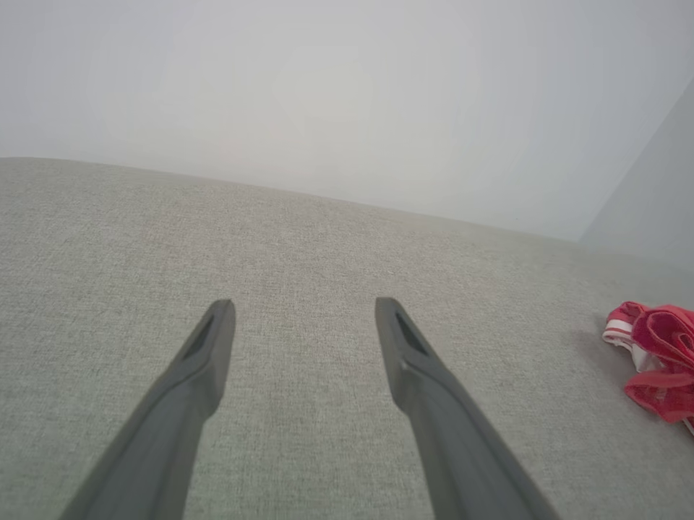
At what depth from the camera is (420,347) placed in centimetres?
8.6

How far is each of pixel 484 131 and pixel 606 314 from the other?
1.263 feet

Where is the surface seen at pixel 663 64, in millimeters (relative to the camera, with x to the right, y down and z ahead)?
(511, -316, 596)

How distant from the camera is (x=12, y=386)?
0.496 ft

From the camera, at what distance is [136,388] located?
168mm

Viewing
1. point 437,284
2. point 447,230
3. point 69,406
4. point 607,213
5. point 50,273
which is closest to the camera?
point 69,406

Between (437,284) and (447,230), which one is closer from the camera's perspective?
(437,284)

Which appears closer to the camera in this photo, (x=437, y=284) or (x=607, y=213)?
(x=437, y=284)

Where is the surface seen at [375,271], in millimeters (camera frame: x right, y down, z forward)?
(25, 10, 305)

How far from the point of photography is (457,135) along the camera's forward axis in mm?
619

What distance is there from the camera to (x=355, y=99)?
22.12 inches

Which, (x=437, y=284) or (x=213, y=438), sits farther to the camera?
(x=437, y=284)

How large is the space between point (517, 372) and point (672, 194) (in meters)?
0.728

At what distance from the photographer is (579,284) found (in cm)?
38.7

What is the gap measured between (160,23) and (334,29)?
0.794ft

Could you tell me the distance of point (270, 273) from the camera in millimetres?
269

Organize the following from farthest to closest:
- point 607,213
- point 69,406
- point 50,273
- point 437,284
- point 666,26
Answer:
point 607,213 > point 666,26 > point 437,284 > point 50,273 > point 69,406

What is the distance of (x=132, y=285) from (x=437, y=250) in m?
0.279

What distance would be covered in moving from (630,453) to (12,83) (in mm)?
818

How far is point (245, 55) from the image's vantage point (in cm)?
50.5

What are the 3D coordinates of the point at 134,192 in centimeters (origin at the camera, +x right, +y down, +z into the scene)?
(-21.2, -6.9, 33.5)

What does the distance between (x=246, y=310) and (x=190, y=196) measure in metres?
0.184

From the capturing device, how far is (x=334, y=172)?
2.051 feet
